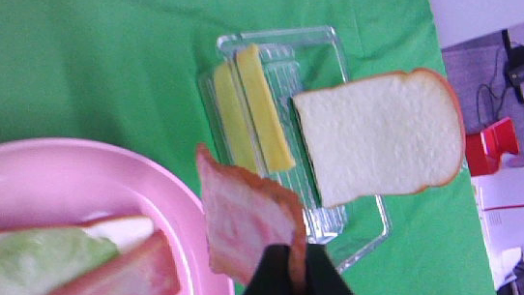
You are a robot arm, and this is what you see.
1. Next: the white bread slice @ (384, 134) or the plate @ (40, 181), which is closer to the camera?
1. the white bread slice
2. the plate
2
